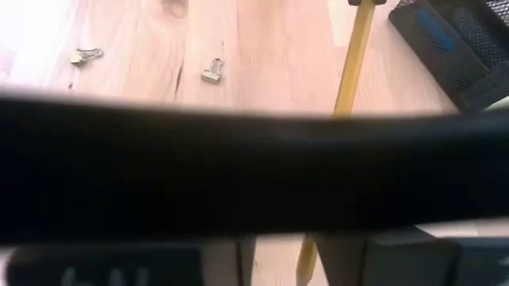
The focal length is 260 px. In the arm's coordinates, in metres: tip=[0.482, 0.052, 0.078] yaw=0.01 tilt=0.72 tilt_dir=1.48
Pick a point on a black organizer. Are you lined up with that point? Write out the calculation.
Black organizer: at (455, 31)
Going straight down, the gripper lands at: (258, 206)
Gap right in the picture ≈ 0.169 m
Gap up in the picture ≈ 0.146 m
Picture right, in the arm's axes = (cos(yaw), sin(yaw)) = (cos(0.01), sin(0.01)) = (1.000, 0.010)
Picture up, in the arm's axes = (-sin(yaw), cos(yaw)) = (-0.010, 1.000)
Move = gap right · picture right + gap up · picture up = 0.169 · (1.000, 0.010) + 0.146 · (-0.010, 1.000) = (0.168, 0.148) m
New position = tip + move = (0.482, 0.052) + (0.168, 0.148) = (0.650, 0.200) m
Length of the move = √(0.168² + 0.148²) = 0.224 m
Lined up (within 0.02 m)? 0.224 ≥ 0.02, so no
